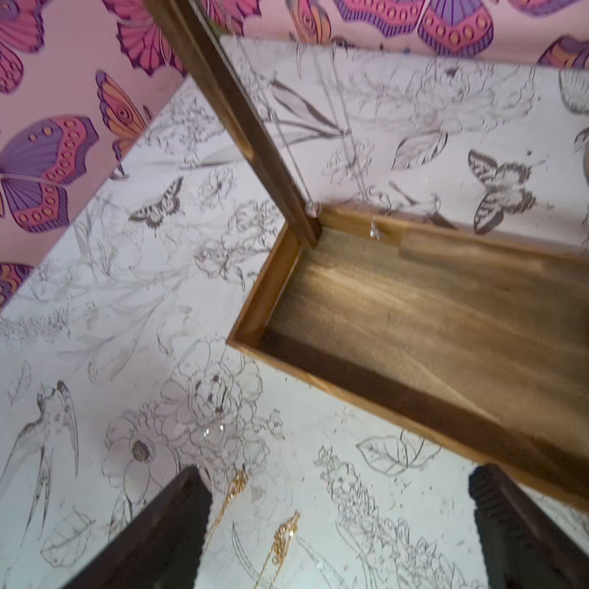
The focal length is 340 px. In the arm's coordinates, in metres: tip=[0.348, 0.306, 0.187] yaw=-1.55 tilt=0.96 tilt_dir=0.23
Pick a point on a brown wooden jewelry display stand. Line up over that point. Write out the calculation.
Brown wooden jewelry display stand: at (503, 346)
Going straight down, the gripper lands at: (408, 480)
Error right in the picture ≈ 0.083 m
Error up in the picture ≈ 0.087 m
Picture right, in the arm's axes = (cos(yaw), sin(yaw)) = (cos(-1.55), sin(-1.55)) = (0.021, -1.000)
Picture up, in the arm's axes = (-sin(yaw), cos(yaw)) = (1.000, 0.021)
Move = error right × picture right + error up × picture up = 0.083 × (0.021, -1.000) + 0.087 × (1.000, 0.021) = (0.089, -0.081) m
Goal = tip + move = (0.348, 0.306) + (0.089, -0.081) = (0.437, 0.225) m
Distance to move = √(0.089² + (-0.081)²) = 0.120 m
Lined up already (within 0.02 m)? 0.120 ≥ 0.02, so no
